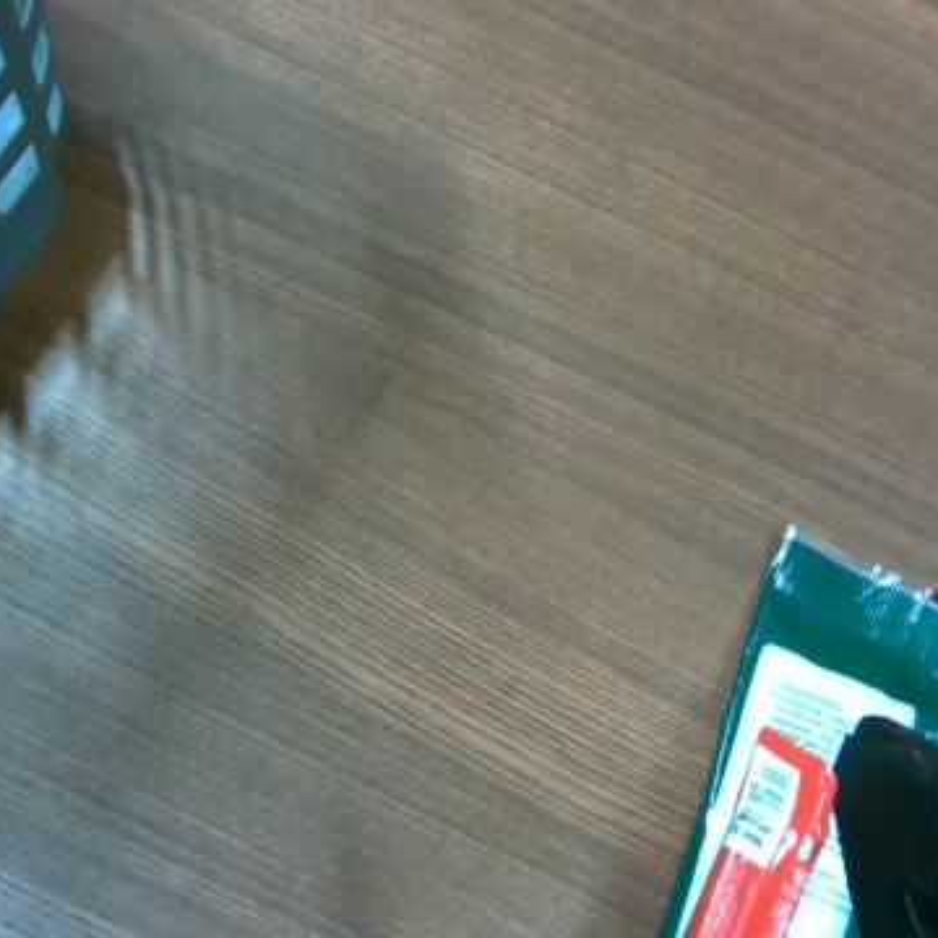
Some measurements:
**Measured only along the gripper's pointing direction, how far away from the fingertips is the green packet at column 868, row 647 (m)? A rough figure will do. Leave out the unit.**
0.17

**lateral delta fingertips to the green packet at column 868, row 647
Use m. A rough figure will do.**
right 0.16

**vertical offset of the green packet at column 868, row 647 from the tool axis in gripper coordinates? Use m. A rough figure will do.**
down 0.11

